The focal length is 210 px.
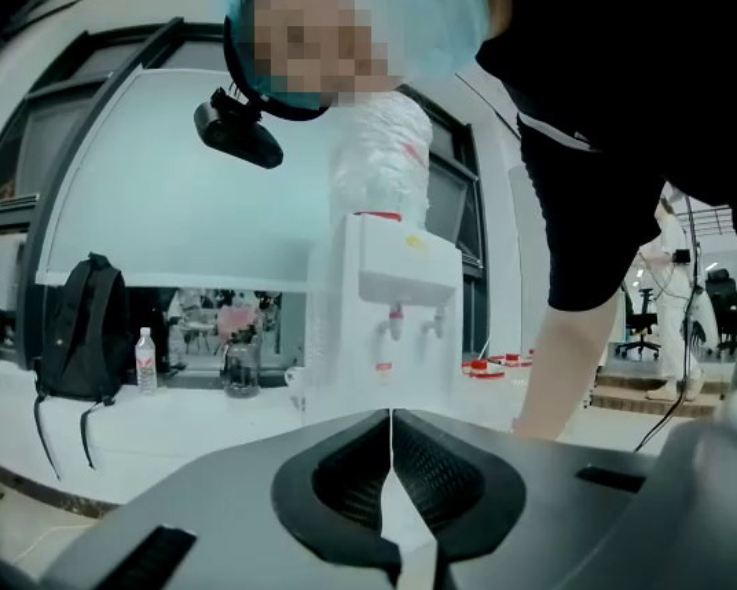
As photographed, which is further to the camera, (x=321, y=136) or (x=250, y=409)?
(x=321, y=136)

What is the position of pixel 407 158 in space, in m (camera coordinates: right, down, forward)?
(0.101, -0.378, 0.512)

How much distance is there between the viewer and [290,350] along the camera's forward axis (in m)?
1.094

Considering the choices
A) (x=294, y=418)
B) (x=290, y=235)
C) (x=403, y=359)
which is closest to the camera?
(x=403, y=359)

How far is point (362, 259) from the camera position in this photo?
383mm

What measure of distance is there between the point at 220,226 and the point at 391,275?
971mm

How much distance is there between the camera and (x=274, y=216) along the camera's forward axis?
102.9 centimetres

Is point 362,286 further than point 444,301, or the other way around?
point 444,301

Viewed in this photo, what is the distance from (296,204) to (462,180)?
1.597 meters

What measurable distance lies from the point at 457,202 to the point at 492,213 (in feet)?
1.120

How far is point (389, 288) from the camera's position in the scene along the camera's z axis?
16.50 inches

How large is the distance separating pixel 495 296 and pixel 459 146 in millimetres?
1694

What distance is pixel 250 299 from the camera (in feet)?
3.279

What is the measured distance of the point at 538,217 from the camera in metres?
1.230

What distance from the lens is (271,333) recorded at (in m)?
1.054

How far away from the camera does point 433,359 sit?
474mm

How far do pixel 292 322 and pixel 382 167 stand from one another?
89.4 cm

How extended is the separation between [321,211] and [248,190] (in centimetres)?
40.8

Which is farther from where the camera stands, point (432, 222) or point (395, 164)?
point (432, 222)

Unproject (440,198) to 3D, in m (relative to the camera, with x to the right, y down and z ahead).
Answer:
(0.609, -0.845, 1.646)

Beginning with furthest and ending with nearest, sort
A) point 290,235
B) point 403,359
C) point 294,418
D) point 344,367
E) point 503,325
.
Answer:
1. point 503,325
2. point 290,235
3. point 294,418
4. point 403,359
5. point 344,367

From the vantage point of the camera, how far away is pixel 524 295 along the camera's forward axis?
51.98 inches

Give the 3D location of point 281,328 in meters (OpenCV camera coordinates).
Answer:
(-0.472, 0.173, 1.074)
